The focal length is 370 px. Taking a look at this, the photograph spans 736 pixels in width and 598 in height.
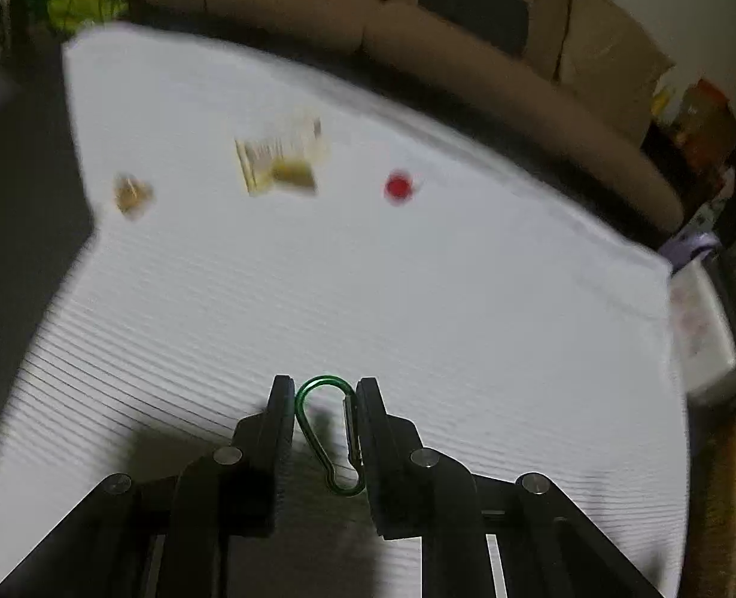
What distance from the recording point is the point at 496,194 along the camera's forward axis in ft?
1.160

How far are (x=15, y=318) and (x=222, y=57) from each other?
0.345m

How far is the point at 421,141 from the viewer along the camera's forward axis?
0.349 metres

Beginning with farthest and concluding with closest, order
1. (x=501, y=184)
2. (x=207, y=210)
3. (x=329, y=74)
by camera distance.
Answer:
(x=329, y=74) → (x=501, y=184) → (x=207, y=210)

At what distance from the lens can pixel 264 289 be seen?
8.08 inches

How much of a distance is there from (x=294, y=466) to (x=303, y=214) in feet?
0.530

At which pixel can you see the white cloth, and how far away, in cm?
(452, 311), 25.0 cm

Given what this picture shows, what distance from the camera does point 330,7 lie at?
0.677m

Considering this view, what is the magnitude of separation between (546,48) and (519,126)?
625 mm

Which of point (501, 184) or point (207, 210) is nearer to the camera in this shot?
point (207, 210)

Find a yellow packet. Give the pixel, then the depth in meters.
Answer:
[282, 164], 0.264 meters

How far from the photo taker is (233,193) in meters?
0.233

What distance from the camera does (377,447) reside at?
8.8 centimetres

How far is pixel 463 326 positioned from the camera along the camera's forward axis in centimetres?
24.7

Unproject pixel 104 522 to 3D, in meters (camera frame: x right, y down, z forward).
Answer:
(-0.051, 0.046, 0.050)

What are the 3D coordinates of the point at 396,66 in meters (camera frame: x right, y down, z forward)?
(0.083, -0.549, 0.751)

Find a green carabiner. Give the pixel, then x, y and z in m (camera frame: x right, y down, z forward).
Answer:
[330, 436], at (-0.018, 0.070, 0.177)

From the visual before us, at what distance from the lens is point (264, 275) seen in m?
0.210

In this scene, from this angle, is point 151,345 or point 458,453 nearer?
point 151,345

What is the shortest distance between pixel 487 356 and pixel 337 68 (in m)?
0.814
